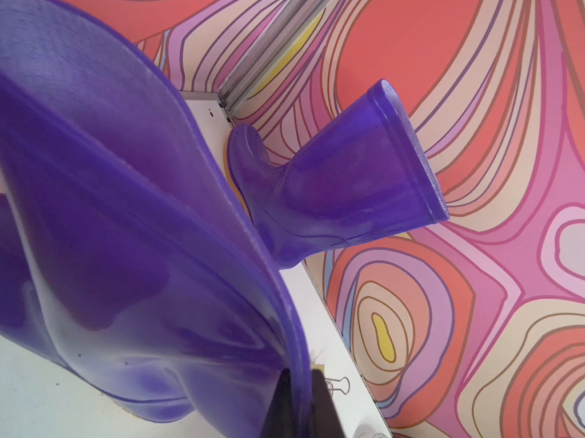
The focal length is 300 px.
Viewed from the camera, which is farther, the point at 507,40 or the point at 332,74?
the point at 332,74

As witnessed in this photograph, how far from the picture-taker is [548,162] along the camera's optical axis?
1.163ft

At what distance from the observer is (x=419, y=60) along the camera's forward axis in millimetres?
408

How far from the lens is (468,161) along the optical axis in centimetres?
40.3

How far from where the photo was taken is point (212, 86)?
560mm

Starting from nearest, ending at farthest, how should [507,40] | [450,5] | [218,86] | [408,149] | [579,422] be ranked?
[408,149] → [507,40] → [450,5] → [579,422] → [218,86]

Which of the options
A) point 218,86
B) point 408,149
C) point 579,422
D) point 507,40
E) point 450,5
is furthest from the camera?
point 218,86

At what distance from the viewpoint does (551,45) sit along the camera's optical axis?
33.0 centimetres

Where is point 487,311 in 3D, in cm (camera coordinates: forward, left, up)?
(43.4, -28.9, -12.9)

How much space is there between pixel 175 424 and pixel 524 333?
1.519 ft

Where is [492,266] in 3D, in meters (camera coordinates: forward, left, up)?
(0.416, -0.284, -0.063)

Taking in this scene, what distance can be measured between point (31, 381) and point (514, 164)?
21.60 inches

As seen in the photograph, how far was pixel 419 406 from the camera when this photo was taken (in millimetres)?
543

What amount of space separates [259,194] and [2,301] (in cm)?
28.5

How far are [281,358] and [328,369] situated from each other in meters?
0.442

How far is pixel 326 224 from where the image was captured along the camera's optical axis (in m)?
0.375

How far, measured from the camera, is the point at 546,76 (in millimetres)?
338

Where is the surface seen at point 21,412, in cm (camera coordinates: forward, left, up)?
(24.0, 21.5, -14.4)

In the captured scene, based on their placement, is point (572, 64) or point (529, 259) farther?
point (529, 259)

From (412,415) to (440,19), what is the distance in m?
0.618

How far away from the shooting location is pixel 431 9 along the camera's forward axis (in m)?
0.387

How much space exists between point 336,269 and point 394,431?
33.2 cm

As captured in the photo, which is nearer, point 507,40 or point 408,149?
point 408,149
